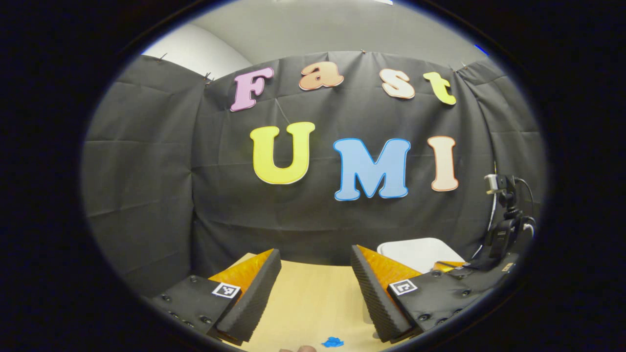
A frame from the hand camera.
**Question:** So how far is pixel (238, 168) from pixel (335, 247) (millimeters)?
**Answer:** 731 millimeters.

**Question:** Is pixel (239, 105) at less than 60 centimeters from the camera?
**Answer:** Nope.

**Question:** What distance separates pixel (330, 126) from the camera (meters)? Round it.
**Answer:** 0.75 meters.

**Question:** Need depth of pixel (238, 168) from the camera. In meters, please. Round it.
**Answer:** 0.83 meters.

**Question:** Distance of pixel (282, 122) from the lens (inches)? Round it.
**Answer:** 31 inches.

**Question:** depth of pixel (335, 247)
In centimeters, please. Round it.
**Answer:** 75 centimeters.

